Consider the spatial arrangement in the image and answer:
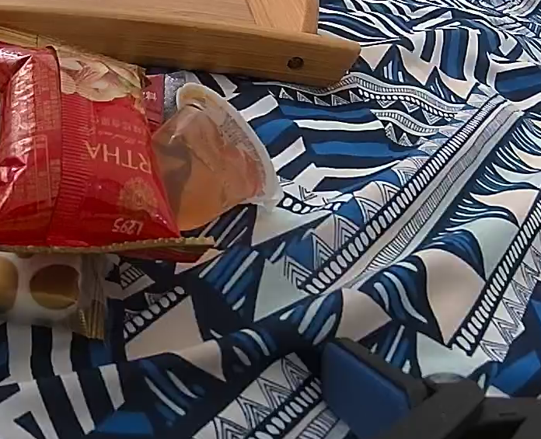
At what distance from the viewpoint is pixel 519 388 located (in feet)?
0.518

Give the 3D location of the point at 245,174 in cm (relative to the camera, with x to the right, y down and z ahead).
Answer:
(-0.8, -1.5, 18.8)

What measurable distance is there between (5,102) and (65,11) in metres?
0.109

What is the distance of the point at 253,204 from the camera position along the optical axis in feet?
0.621

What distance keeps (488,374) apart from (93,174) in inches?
4.98

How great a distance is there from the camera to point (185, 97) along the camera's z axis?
7.25 inches

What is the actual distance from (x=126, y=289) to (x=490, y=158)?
0.193 meters

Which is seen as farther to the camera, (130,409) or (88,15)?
(88,15)

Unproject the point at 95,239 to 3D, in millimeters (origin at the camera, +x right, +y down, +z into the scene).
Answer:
(-44, 5, 141)

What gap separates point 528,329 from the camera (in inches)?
7.10

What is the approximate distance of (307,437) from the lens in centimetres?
14.2

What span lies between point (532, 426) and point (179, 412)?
89 mm

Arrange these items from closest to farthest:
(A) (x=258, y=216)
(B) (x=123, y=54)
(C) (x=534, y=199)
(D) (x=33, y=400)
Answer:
(D) (x=33, y=400), (A) (x=258, y=216), (C) (x=534, y=199), (B) (x=123, y=54)

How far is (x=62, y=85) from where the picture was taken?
149 mm

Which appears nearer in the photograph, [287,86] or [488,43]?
[287,86]

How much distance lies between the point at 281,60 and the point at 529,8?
385 mm

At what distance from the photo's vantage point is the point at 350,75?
299mm

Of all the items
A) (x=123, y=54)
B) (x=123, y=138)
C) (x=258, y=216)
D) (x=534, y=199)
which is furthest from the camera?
(x=123, y=54)

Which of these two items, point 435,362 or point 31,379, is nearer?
point 31,379

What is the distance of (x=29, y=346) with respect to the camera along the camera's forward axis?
0.139 meters

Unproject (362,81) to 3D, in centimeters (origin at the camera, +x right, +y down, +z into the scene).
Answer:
(5.0, -7.1, 30.0)

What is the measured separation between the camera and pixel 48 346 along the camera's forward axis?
14.1cm

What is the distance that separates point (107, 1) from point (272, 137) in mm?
141
